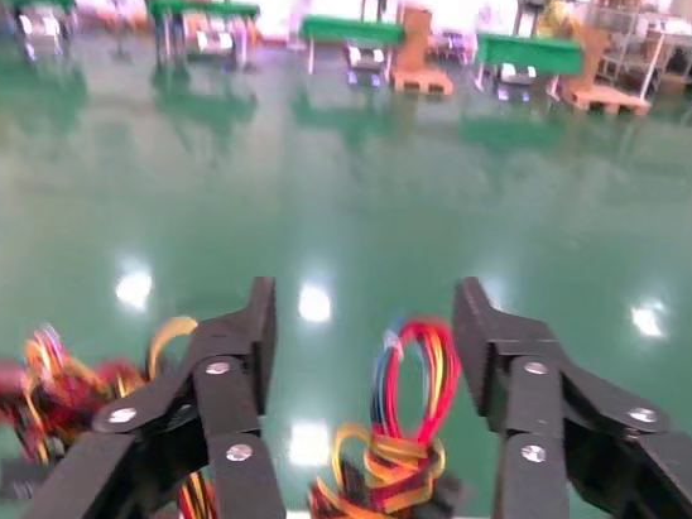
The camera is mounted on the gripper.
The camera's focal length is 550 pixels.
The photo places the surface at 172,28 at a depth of 4.91 metres.
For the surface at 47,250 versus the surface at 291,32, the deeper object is the surface at 291,32.
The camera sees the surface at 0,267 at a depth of 1.92 metres.
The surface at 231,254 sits 2.19 metres from the camera.
